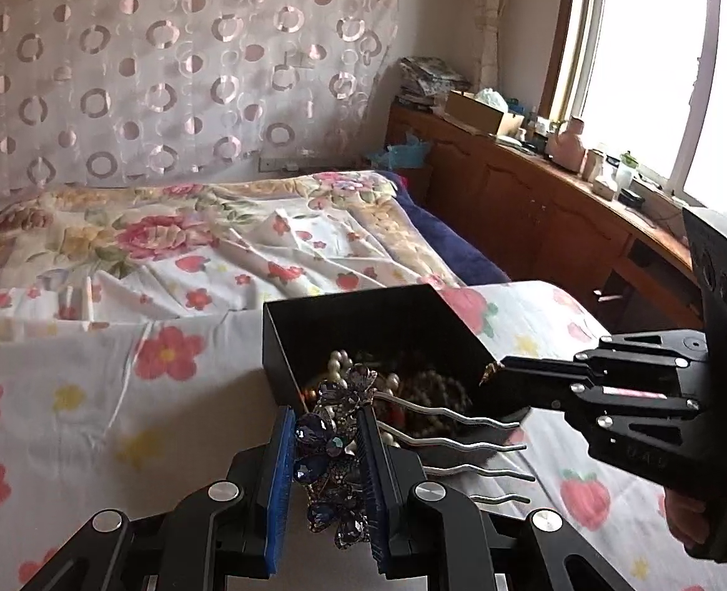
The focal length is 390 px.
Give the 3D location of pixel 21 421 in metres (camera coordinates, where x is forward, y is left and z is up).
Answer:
(0.173, 0.230, -0.082)

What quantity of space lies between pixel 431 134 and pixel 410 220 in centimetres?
93.1

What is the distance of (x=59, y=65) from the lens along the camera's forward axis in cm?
107.8

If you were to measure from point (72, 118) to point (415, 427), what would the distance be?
6.368 ft

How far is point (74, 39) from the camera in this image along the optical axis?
3.445ft

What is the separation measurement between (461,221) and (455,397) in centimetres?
165.1

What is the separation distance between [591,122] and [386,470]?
83.74 inches

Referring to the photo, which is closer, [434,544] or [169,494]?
[434,544]

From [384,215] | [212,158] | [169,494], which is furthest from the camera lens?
[212,158]

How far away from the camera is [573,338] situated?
377 mm

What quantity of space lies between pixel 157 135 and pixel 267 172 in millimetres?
636

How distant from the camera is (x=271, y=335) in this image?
22.6 cm

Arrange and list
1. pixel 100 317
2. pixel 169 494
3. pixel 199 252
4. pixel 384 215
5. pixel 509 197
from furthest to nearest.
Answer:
pixel 509 197 → pixel 384 215 → pixel 199 252 → pixel 100 317 → pixel 169 494

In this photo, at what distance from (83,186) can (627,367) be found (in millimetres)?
2085

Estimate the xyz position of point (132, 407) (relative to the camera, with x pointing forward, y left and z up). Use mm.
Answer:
(212, 151, -72)

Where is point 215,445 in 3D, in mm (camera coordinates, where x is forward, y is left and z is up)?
(208, 88, -90)

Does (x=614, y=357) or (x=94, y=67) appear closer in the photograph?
(x=614, y=357)

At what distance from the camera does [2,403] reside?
0.176m

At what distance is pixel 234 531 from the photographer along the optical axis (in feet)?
0.203

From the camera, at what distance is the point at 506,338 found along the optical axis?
352 millimetres

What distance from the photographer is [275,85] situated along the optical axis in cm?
170.0

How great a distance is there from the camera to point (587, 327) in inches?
15.86

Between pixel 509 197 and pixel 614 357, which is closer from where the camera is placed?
pixel 614 357
